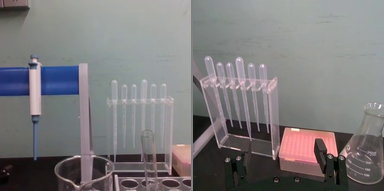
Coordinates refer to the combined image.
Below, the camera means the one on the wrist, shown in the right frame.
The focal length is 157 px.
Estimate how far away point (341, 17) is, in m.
0.56
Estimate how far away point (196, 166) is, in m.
0.36
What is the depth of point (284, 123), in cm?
84.7
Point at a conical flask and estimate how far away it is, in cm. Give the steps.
Position in the image: (366, 151)
Endpoints: (361, 183), (371, 102)
Apparent size = √((371 - 361)² + (183 - 102)²) = 82 px
True size ≈ 15.6 cm
Distance from the camera = focal length × true size / apparent size = 157 × 15.6 / 82 = 29.9 cm
